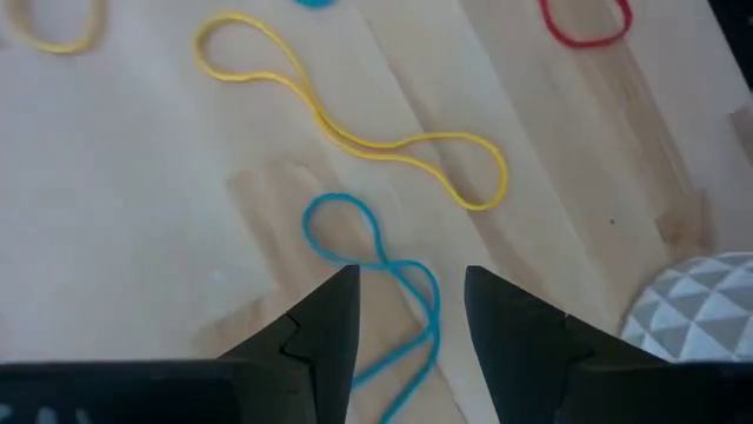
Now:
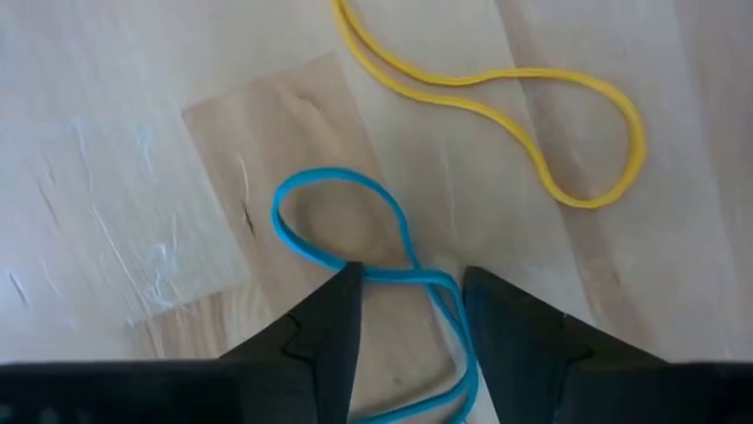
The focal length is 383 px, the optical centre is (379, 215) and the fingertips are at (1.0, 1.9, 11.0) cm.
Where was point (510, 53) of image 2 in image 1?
[419, 124]
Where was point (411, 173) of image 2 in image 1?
[373, 202]
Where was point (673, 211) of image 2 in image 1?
[533, 204]
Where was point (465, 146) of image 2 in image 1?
[403, 182]
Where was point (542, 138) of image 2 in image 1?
[448, 172]
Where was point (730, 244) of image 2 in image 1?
[570, 219]
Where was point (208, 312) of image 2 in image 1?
[251, 314]
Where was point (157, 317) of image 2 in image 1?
[214, 322]
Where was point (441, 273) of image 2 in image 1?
[402, 261]
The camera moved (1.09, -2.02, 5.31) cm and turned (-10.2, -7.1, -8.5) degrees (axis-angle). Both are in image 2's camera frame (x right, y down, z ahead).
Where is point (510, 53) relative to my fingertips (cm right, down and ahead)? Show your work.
Match in image 1: (419, 124)
Lens distortion: small
With the camera's turn undone = (419, 124) rotated by (10.2, 7.1, 8.5) degrees = (491, 56)
Shift in x = 491 - 510 = -19 px
Pixels from centre = 491 - 379 = 112 px
Depth = (focal length · move right - pixels from centre · move ahead) / shift = (383 · 1.09 - 112 · 5.31) / (-19) = (417.47 - 594.72) / (-19) = -177.25 / (-19) = 9.3 cm
Right of the camera = (x - centre x) · depth / focal length = (510 - 379) · 9.3 / 383 = 3.2 cm
Down from the camera = (y - centre y) · depth / focal length = (53 - 215) · 9.3 / 383 = -3.9 cm
Offset = (right, down, depth) - fingertips = (3.2, -3.9, 9.3) - (1.0, 1.9, 11.0) = (2.2, -5.8, -1.7) cm
Between the fingers? no
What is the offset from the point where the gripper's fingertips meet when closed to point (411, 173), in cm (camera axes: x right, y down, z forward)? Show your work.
Match in image 1: (373, 202)
Lens distortion: small
With the camera's turn undone = (373, 202) rotated by (10.2, 7.1, 8.5) degrees = (428, 135)
Shift in y = 135 - 173 = -38 px
Pixels from centre = 135 - 215 = -80 px
Depth = (focal length · move down - pixels from centre · move ahead) / shift = (383 · (-2.02) - (-80) · 5.31) / (-38) = (-773.66 - (-424.8)) / (-38) = -348.86 / (-38) = 9.2 cm
Right of the camera = (x - centre x) · depth / focal length = (411 - 379) · 9.2 / 383 = 0.8 cm
Down from the camera = (y - centre y) · depth / focal length = (173 - 215) · 9.2 / 383 = -1.0 cm
Offset = (right, down, depth) - fingertips = (0.8, -1.0, 9.2) - (1.0, 1.9, 11.0) = (-0.2, -2.9, -1.8) cm
Between the fingers? no
